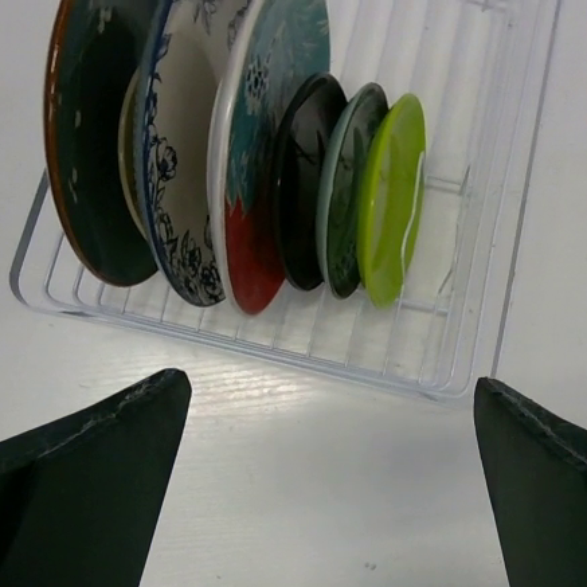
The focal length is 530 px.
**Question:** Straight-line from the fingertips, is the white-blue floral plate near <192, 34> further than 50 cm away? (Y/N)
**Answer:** N.

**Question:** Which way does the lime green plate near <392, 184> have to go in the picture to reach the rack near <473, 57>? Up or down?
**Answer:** Up.

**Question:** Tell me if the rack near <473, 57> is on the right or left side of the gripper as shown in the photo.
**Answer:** Right.

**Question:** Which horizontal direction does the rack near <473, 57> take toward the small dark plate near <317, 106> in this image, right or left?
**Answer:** Left.

